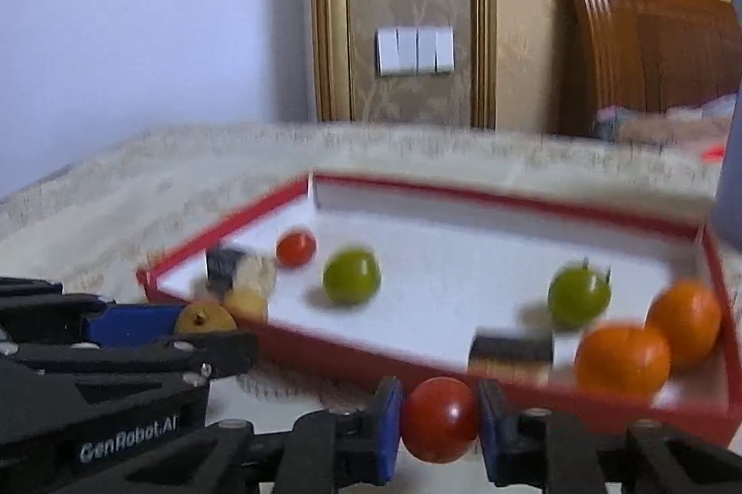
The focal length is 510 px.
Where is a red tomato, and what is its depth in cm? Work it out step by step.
Pixel: (438, 420)
Edge pixels: (440, 377), (440, 464)
Apparent size = 464 - 377 = 87 px
True size ≈ 2.4 cm
Depth = focal length × true size / apparent size = 510 × 2.4 / 87 = 14.1 cm
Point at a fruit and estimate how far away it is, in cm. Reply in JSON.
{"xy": [206, 320], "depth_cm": 18.5}
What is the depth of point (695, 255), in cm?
31.8
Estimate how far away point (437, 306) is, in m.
0.29
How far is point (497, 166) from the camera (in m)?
0.54
